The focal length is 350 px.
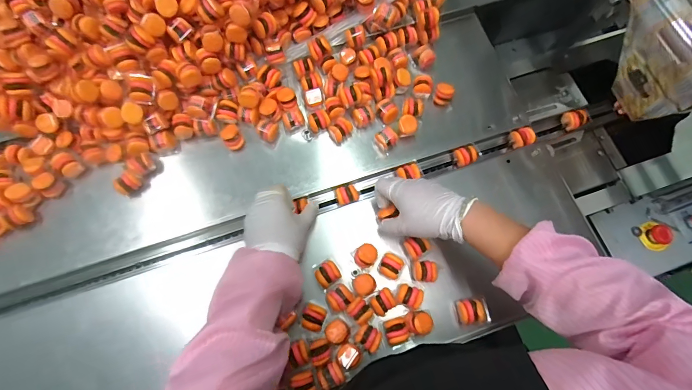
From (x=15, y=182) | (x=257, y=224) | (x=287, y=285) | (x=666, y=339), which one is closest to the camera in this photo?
(x=666, y=339)

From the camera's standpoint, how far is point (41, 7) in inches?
19.03

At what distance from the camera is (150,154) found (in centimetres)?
52.3

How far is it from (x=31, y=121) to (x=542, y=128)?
2.642 feet

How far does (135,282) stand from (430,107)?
0.519 meters

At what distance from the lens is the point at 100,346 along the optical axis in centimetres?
45.5

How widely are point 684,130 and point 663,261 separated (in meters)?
0.255

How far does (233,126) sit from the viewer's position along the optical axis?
0.532 metres

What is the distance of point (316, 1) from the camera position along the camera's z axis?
538 mm

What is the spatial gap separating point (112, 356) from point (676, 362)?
0.597 meters

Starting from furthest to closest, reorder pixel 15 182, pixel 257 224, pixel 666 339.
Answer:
pixel 15 182
pixel 257 224
pixel 666 339

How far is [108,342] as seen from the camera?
0.459 m

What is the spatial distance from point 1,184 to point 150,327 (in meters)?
0.288

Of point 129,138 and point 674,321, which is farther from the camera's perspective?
point 129,138

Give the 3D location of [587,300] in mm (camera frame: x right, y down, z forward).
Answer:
(232, 101, 332)

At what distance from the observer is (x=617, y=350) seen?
30.4cm

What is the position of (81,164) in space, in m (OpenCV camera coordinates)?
(-0.395, -0.045, 0.518)

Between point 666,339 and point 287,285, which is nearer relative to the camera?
point 666,339

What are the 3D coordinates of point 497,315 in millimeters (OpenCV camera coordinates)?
(209, 167, 478)

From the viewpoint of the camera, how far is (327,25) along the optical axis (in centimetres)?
57.1

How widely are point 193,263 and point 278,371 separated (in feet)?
0.842

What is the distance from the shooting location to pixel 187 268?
535 millimetres

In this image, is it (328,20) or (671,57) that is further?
(328,20)
